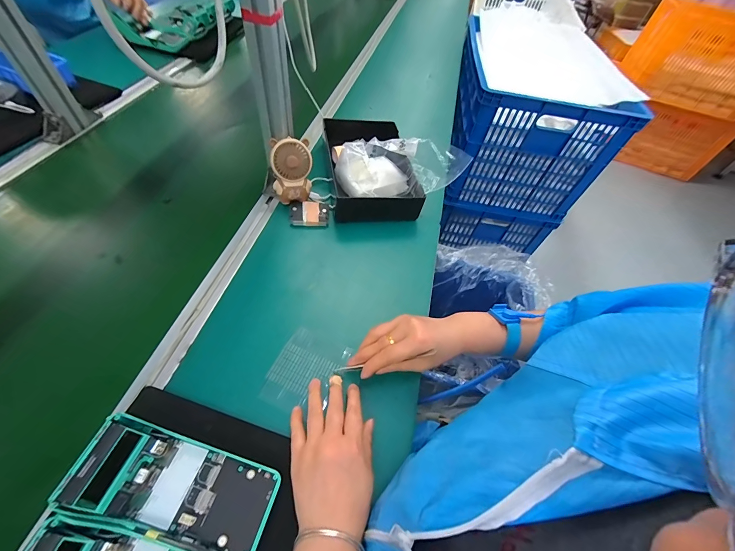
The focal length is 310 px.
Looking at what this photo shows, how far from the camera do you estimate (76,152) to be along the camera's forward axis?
63.2 centimetres

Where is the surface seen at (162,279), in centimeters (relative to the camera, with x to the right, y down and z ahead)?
(-41.5, 0.9, 63.1)

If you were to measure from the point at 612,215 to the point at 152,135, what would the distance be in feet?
8.831

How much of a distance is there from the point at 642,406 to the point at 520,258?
0.735 meters

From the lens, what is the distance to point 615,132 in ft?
2.926

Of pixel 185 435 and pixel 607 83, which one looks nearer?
pixel 185 435

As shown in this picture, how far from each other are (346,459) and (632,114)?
1.101 metres

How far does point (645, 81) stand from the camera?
1861 millimetres

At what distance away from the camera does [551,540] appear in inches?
6.90

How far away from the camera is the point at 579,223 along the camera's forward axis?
2312 millimetres

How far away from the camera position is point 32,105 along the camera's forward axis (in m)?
0.575

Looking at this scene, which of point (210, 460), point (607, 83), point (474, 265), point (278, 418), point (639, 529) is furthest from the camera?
point (607, 83)

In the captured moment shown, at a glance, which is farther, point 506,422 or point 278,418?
point 278,418

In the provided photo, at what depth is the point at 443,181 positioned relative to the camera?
1.882ft

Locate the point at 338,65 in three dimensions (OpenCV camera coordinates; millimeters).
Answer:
(-165, -1203, 1788)

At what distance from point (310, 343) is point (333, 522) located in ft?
0.661

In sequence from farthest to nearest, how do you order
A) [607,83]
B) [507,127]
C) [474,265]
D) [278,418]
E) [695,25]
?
[695,25] → [607,83] → [507,127] → [474,265] → [278,418]

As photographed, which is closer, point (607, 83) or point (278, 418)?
point (278, 418)

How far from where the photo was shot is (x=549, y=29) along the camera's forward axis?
1192mm

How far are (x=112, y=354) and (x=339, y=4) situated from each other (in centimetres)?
171.2

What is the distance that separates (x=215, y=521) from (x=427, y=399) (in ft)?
1.261

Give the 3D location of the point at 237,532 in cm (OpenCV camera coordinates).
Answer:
(-12.0, 23.7, 28.8)

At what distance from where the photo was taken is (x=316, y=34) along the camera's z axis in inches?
63.16
